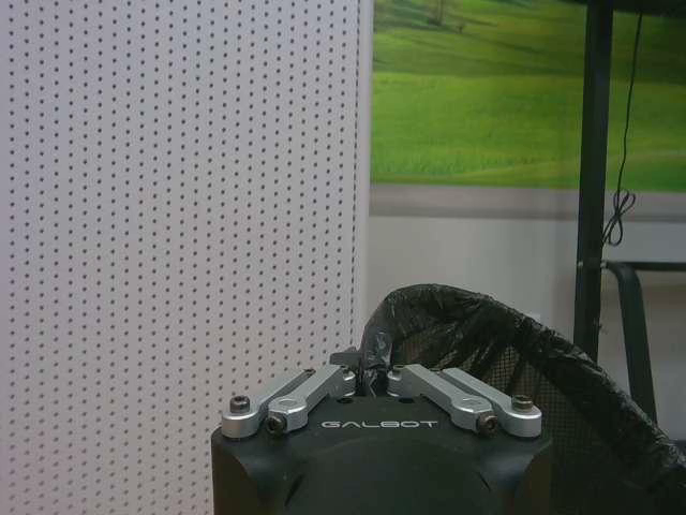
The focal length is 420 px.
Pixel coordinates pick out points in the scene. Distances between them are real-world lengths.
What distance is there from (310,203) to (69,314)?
1.110 ft

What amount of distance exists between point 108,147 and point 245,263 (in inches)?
8.87

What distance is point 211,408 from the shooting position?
553 mm

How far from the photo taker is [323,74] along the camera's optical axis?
55.4cm

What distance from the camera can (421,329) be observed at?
0.28 metres

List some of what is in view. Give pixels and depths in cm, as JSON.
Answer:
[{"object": "perforated cabinet wall", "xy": [172, 215], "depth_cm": 54.0}]

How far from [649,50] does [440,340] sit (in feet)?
4.36

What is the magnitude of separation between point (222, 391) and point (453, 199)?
797 millimetres

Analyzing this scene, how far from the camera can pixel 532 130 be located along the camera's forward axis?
112.9cm

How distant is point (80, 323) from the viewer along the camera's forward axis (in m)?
0.53

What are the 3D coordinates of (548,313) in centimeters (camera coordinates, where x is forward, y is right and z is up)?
(115.6, 55.8, -13.4)

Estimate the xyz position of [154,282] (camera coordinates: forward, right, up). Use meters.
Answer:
(0.544, -0.246, -0.023)

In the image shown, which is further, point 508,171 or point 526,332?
point 508,171

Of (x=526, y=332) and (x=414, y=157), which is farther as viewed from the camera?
(x=414, y=157)

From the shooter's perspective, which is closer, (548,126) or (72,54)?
(72,54)

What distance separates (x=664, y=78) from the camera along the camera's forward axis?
116.0 cm

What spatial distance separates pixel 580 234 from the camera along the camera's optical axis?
40.67 inches

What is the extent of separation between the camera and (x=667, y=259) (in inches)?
46.63
